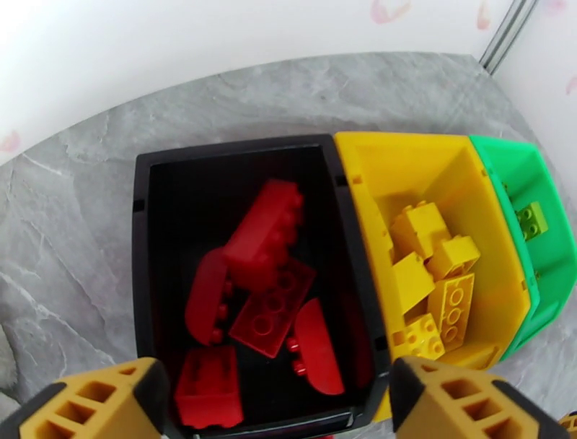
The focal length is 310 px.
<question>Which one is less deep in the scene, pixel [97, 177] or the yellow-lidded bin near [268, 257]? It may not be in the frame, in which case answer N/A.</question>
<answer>N/A</answer>
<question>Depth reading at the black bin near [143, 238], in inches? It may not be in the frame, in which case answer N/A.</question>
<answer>Maybe 5.6in.</answer>
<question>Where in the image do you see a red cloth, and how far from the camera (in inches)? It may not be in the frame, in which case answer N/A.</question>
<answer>N/A</answer>
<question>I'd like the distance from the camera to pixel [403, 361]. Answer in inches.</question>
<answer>3.3in or so.</answer>
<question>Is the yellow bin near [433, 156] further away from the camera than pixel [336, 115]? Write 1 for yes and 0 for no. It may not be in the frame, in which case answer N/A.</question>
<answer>0</answer>
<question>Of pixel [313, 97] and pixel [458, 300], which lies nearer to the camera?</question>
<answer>The closer one is pixel [458, 300].</answer>
